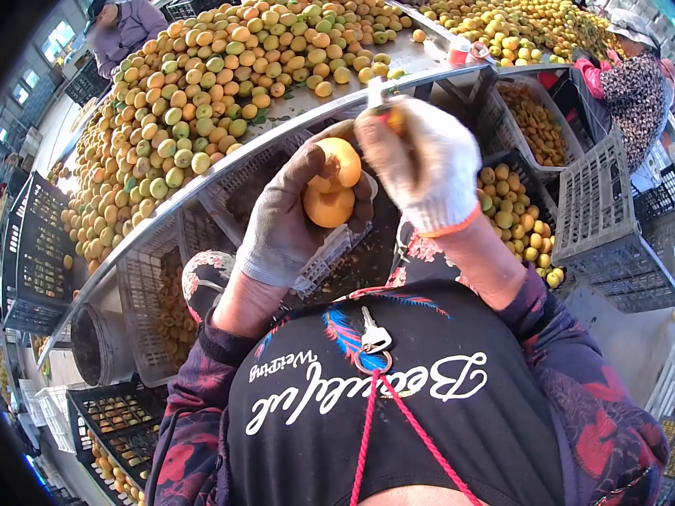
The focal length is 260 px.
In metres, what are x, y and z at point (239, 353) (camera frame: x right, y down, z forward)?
(-0.099, 0.098, 0.230)

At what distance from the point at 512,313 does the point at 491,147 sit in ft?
2.90

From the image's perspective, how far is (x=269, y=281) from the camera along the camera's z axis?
24.0 centimetres

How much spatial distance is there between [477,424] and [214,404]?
9.62 inches

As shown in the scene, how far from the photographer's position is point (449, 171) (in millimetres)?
172

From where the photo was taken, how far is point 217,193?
2.810 feet

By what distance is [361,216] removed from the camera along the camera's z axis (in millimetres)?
237

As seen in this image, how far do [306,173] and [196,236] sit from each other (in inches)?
29.03

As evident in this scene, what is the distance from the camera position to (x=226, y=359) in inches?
9.17

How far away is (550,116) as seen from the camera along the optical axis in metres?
0.69

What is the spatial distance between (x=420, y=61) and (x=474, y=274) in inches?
25.99

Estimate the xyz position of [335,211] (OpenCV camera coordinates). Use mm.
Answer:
(-2, -37, 235)

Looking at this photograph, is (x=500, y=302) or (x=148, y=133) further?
(x=148, y=133)

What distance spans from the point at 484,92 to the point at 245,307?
1037mm

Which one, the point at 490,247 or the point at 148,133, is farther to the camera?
the point at 148,133

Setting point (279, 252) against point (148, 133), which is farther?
point (148, 133)

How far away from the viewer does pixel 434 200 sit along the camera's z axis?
183mm

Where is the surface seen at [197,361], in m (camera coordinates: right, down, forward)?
(-0.155, 0.116, 0.234)

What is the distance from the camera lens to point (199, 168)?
470 millimetres

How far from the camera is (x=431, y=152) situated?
165 millimetres

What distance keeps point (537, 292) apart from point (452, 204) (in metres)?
0.14
